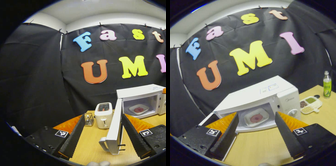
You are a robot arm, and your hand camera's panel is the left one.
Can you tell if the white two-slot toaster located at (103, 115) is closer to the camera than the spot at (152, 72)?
yes
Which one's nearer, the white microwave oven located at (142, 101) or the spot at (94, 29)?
white microwave oven located at (142, 101)
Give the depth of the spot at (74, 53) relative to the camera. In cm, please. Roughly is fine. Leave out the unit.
86
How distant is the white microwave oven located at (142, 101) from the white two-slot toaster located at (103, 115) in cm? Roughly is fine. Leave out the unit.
40
